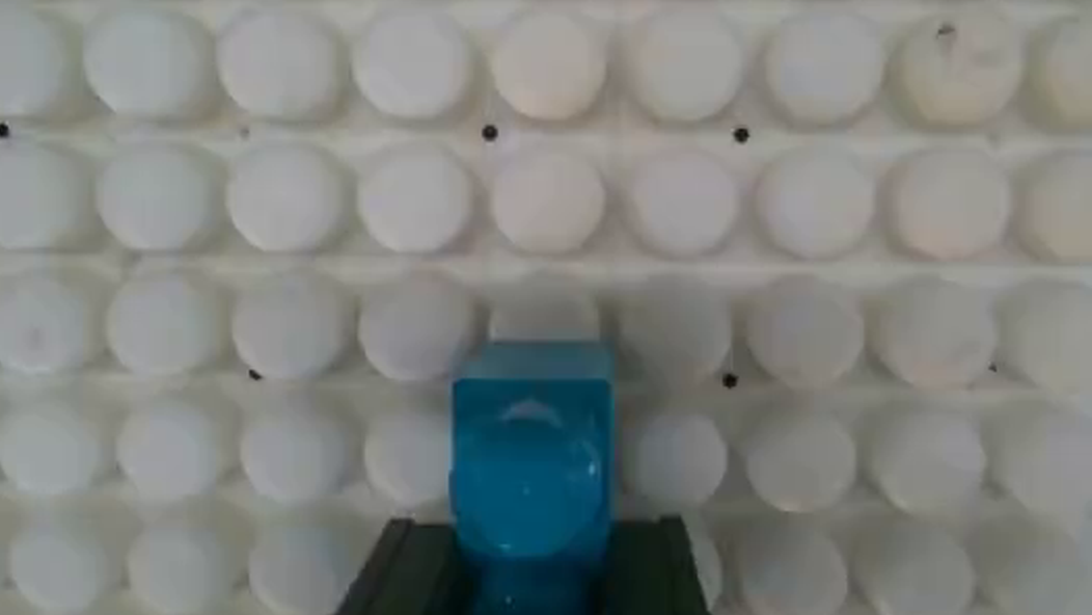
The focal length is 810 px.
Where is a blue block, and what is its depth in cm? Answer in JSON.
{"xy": [530, 480], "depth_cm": 13.0}
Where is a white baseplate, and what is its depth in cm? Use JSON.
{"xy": [810, 65], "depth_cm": 18.1}
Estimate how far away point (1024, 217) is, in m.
0.189
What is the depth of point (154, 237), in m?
0.191
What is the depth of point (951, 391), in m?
0.200
